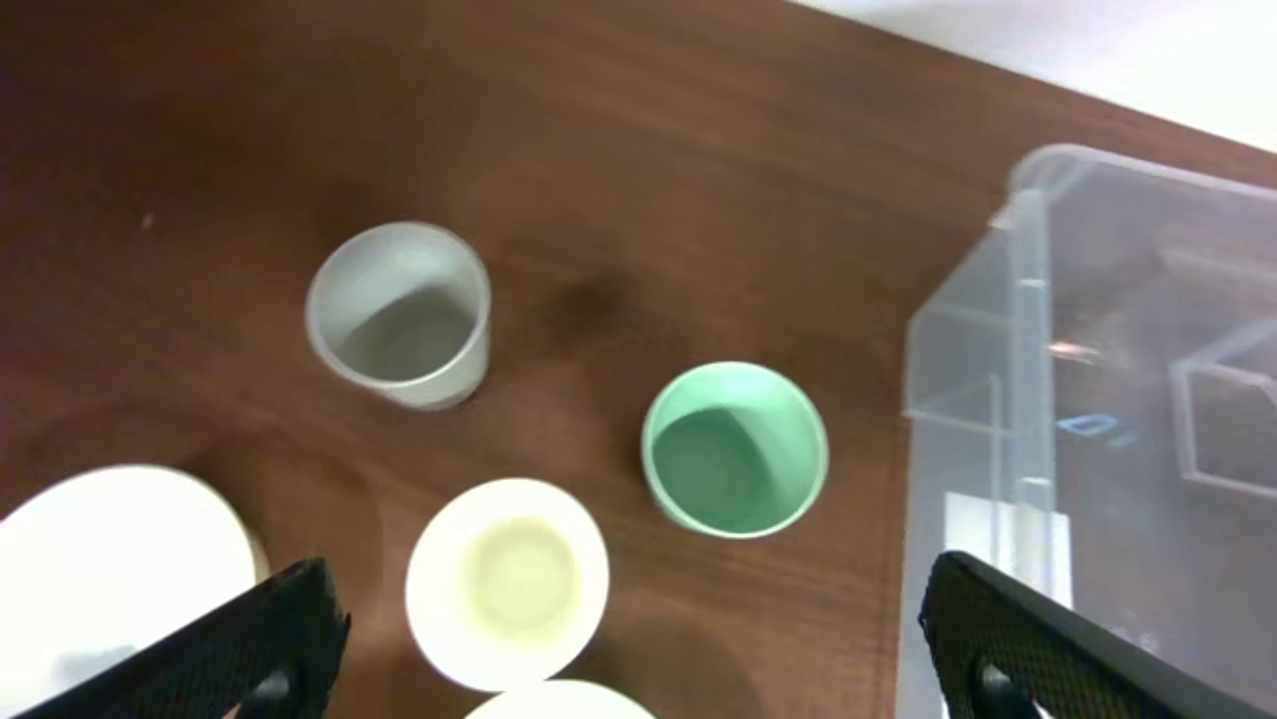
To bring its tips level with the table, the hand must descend 252 mm.
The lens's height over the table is 353 mm.
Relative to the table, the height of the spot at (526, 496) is 82 mm.
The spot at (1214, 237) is 117 mm above the table.
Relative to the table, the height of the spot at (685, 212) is 0 mm.
